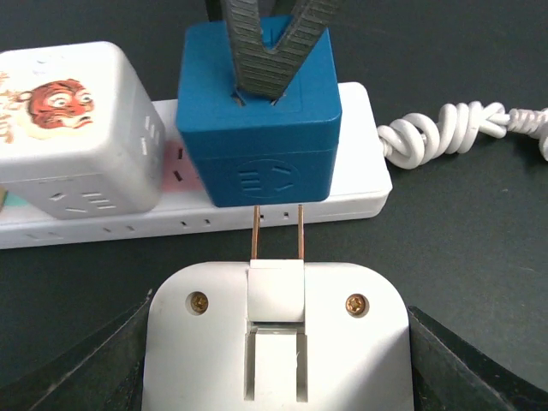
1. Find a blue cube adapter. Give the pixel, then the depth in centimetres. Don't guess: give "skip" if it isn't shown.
(258, 128), 12 centimetres
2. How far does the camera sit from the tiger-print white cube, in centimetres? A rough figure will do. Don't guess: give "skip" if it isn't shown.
12
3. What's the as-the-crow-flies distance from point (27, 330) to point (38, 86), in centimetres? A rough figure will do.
12
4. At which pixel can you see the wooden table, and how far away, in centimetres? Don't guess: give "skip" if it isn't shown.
skip
